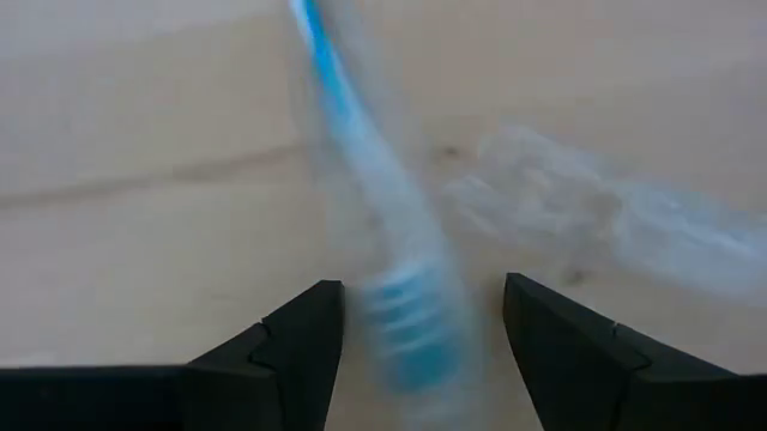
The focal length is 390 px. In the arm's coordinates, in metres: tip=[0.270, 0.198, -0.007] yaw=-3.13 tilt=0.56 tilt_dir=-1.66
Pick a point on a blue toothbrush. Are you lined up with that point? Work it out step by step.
Blue toothbrush: at (417, 326)
Spot straight below the gripper: (422, 287)
Offset right in the picture ≈ -0.001 m
Offset up in the picture ≈ -0.010 m
Picture right, in the arm's axes = (cos(yaw), sin(yaw)) = (cos(-3.13), sin(-3.13)) = (-1.000, -0.012)
Picture up, in the arm's axes = (-sin(yaw), cos(yaw)) = (0.012, -1.000)
Move = offset right * picture right + offset up * picture up = -0.001 * (-1.000, -0.012) + (-0.010) * (0.012, -1.000) = (0.001, 0.010) m
Goal = tip + move = (0.270, 0.198) + (0.001, 0.010) = (0.271, 0.208) m
Distance to move = sqrt(0.001^2 + 0.010^2) = 0.010 m
Lined up (within 0.02 m)? 0.010 < 0.02, so yes
